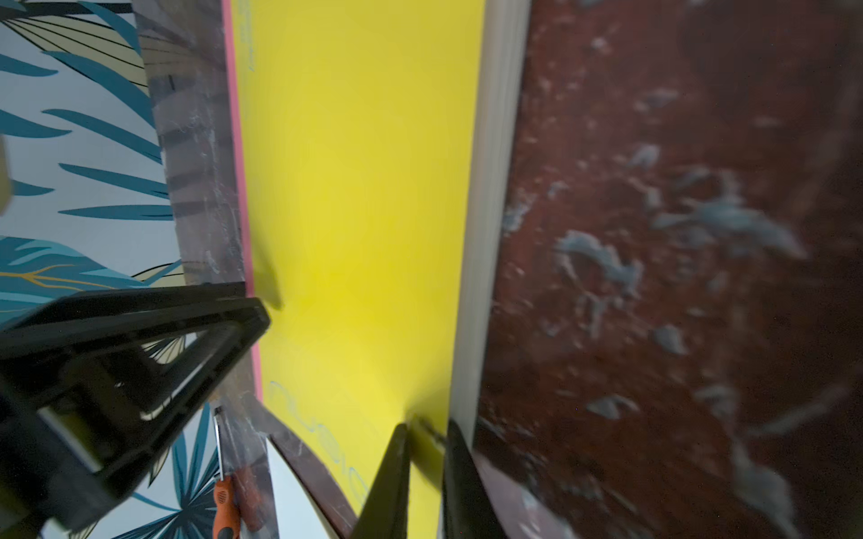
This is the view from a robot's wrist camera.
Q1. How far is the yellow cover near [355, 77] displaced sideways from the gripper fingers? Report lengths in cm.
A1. Looks like 2.2 centimeters to the left.

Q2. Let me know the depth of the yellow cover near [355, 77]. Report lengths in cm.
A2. The depth is 9.3 centimeters.

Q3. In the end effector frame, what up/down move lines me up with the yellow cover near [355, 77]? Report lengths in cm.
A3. Estimate: 9.5 centimeters up.

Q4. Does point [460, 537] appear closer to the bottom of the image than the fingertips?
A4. Yes.

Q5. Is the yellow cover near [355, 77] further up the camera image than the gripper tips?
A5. Yes.

